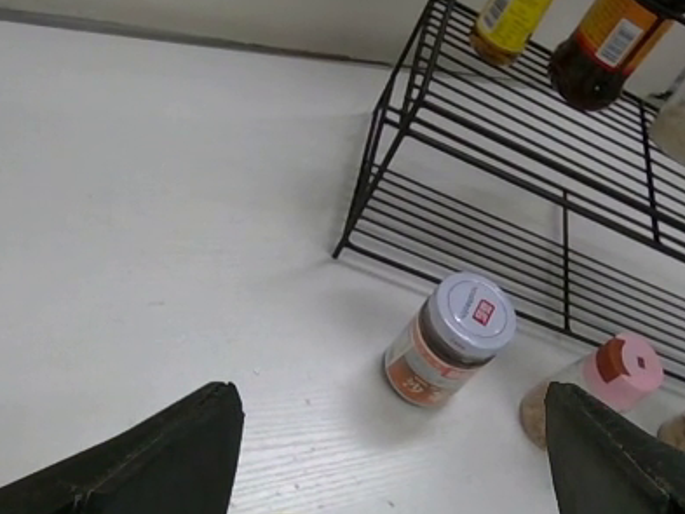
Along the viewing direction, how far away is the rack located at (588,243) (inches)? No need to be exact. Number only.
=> 27
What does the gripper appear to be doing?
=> Probably reaching to pick up a jar
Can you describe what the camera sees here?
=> A black wire rack stands on a white surface, with bottles on its upper level. In front of it are a jar with a pale lid and a clear container with a pink top, with part of another item at the right edge. Two dark gripper fingers reach in from the bottom of the view.
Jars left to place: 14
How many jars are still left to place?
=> There are 14 jars left to place.
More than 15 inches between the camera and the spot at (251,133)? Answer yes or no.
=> Yes.
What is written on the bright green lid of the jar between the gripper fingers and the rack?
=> The jar's lid isn't green; it is a pale greyish-lilac with a small red square mark on it.
